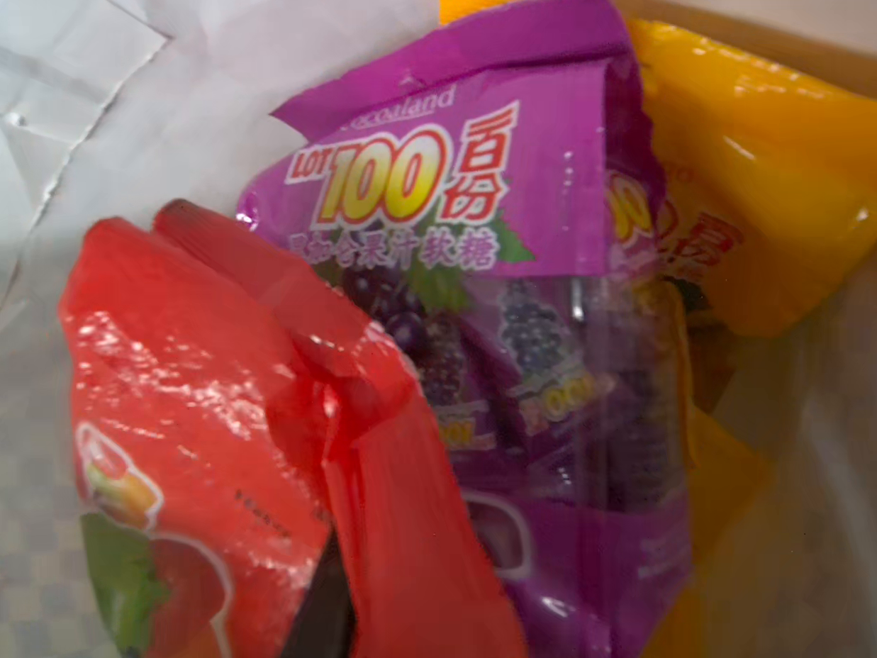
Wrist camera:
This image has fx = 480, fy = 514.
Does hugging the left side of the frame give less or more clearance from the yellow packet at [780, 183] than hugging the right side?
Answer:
more
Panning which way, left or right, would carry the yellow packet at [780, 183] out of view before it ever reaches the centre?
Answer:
left
